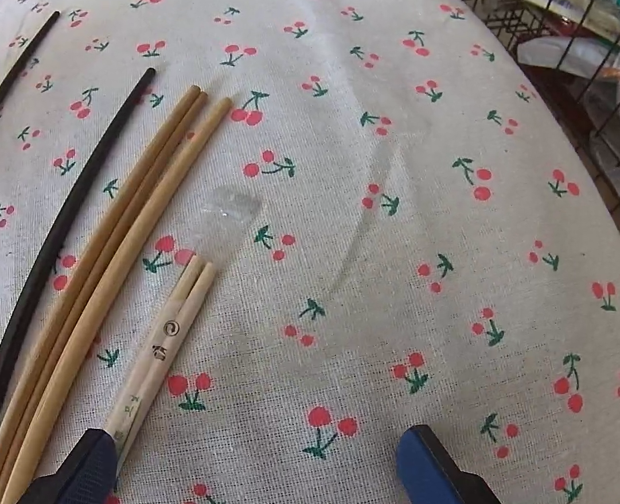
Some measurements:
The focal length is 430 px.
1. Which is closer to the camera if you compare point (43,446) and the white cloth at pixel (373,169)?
The closer one is point (43,446).
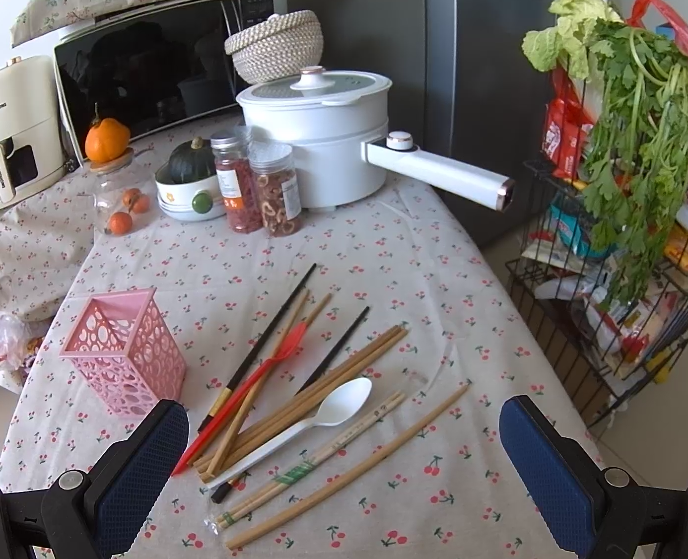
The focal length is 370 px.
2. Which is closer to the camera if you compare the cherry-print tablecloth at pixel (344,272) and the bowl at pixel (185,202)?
The closer one is the cherry-print tablecloth.
